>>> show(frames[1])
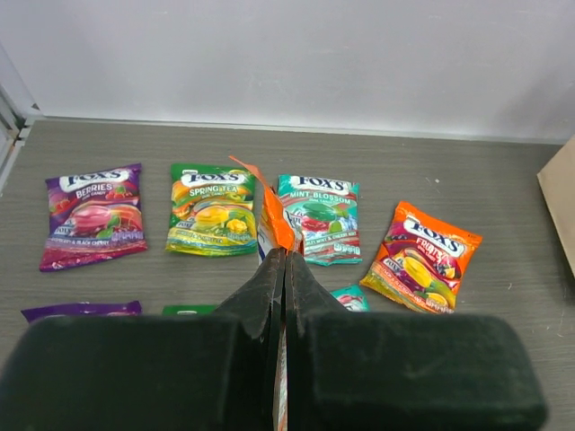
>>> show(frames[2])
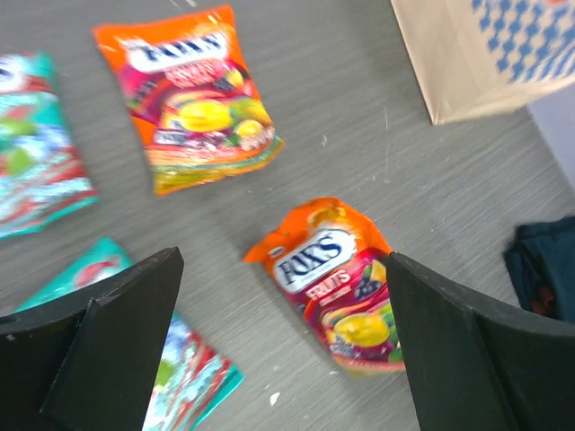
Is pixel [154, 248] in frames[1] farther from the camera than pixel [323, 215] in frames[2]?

Yes

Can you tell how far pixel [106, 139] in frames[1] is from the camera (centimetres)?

~59.7 centimeters

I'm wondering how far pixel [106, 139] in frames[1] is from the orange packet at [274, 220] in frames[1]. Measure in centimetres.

~56.0 centimeters

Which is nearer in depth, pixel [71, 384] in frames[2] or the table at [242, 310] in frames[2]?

Pixel [71, 384] in frames[2]

